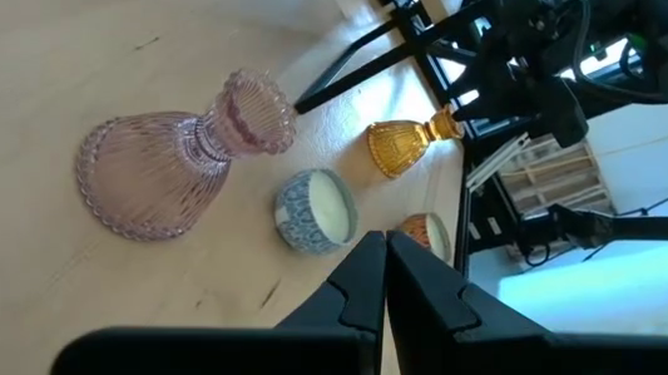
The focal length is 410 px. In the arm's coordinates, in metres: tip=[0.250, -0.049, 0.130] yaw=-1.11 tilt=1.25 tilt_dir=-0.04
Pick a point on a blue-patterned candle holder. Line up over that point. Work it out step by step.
Blue-patterned candle holder: pixel (300, 215)
Spot straight below the gripper: (103, 330)
Offset right in the image ≈ 0.085 m
Offset up in the image ≈ 0.091 m
Image right, in the arm's axes = (cos(yaw), sin(yaw)) = (cos(-1.11), sin(-1.11)) = (0.445, -0.896)
Image up, in the arm's axes = (-sin(yaw), cos(yaw)) = (0.896, 0.445)
Move = offset right * image right + offset up * image up = 0.085 * (0.445, -0.896) + 0.091 * (0.896, 0.445) = (0.119, -0.036) m
New position = tip + move = (0.250, -0.049) + (0.119, -0.036) = (0.369, -0.085) m
Length of the move = sqrt(0.119^2 + (-0.036)^2) = 0.124 m
Lined up already (within 0.02 m)? 0.124 >= 0.02, so no
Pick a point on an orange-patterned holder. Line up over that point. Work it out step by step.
Orange-patterned holder: pixel (422, 225)
Spot straight below the gripper: (103, 330)
Offset right in the image ≈ 0.259 m
Offset up in the image ≈ 0.159 m
Image right, in the arm's axes = (cos(yaw), sin(yaw)) = (cos(-1.11), sin(-1.11)) = (0.445, -0.896)
Image up, in the arm's axes = (-sin(yaw), cos(yaw)) = (0.896, 0.445)
Move = offset right * image right + offset up * image up = 0.259 * (0.445, -0.896) + 0.159 * (0.896, 0.445) = (0.258, -0.161) m
New position = tip + move = (0.250, -0.049) + (0.258, -0.161) = (0.508, -0.210) m
Length of the move = sqrt(0.258^2 + (-0.161)^2) = 0.304 m
Lined up already (within 0.02 m)? 0.304 >= 0.02, so no
